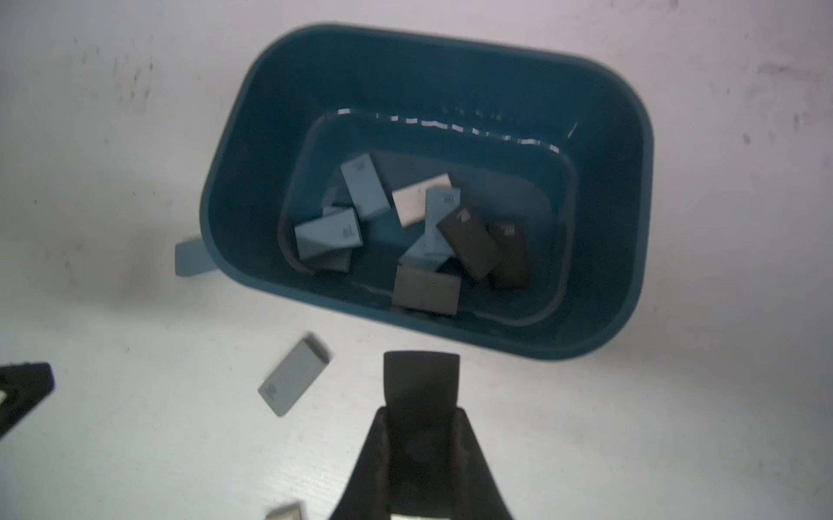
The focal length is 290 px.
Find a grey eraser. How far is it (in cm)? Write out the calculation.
Position in the image: (305, 362)
Opposite edges: (279, 364), (307, 387)
Size in the image = √((307 − 279)² + (387 − 364)²) = 36 px
True size ≈ 2.5 cm
Distance from the camera = focal length × true size ÷ size in the image = 290 × 2.5 ÷ 36 = 20.1 cm
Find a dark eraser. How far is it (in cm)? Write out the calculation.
Position in the image: (461, 228)
Opposite edges: (451, 213), (490, 271)
Size in the image = √((490 − 451)² + (271 − 213)²) = 70 px
True size ≈ 4.4 cm
Distance from the camera = focal length × true size ÷ size in the image = 290 × 4.4 ÷ 70 = 18.2 cm
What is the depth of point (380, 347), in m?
0.212
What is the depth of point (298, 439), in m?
0.204
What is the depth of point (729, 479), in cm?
17.9
